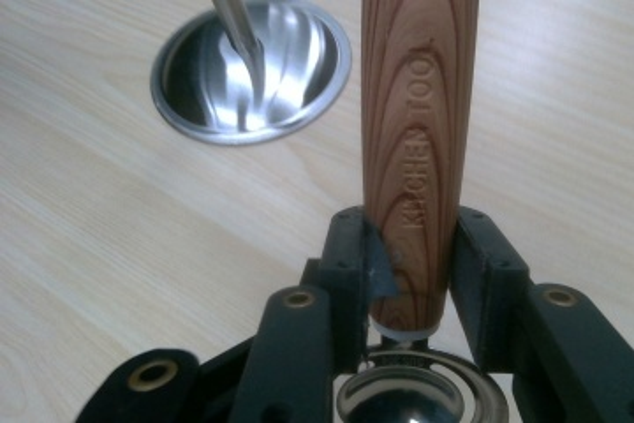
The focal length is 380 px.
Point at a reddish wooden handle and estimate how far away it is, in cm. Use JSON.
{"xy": [418, 30], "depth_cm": 7.6}
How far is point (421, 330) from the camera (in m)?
0.10
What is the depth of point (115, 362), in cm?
20.4
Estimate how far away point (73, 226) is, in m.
0.24
